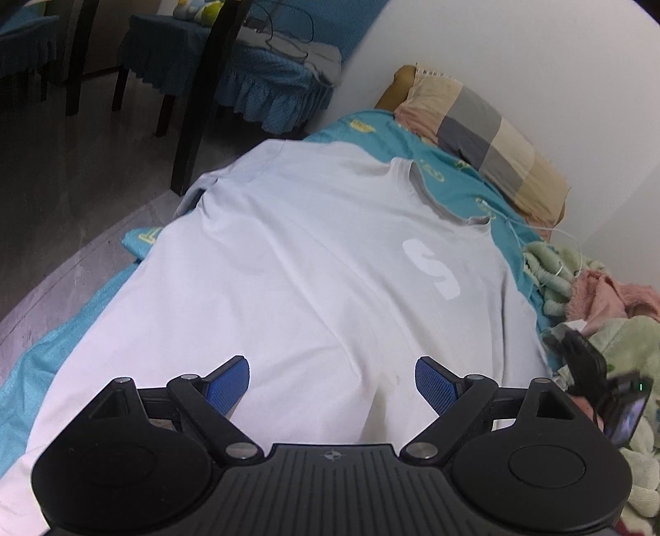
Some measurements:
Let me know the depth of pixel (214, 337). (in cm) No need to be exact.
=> 19
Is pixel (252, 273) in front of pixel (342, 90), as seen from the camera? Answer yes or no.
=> Yes.
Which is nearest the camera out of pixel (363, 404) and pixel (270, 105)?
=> pixel (363, 404)
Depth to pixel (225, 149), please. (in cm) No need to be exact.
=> 101
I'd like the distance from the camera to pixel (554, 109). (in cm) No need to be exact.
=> 78
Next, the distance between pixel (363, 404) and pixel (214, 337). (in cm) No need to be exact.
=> 11
